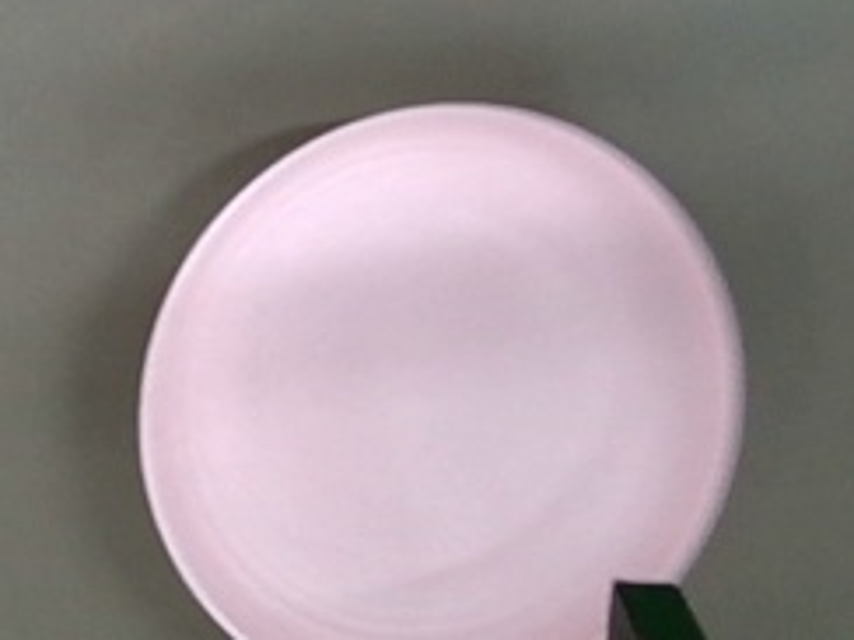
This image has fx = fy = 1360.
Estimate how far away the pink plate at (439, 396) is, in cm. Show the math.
True size ≈ 20.0 cm
Edge pixels: (222, 624), (660, 186)
Size in pixels = sqrt((660 - 222)^2 + (624 - 186)^2) = 619 px
Distance from the camera = focal length * true size / size in pixels = 1360 * 20.0 / 619 = 43.9 cm
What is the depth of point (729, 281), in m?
0.474
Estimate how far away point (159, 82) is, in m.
0.436
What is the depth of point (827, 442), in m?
0.486
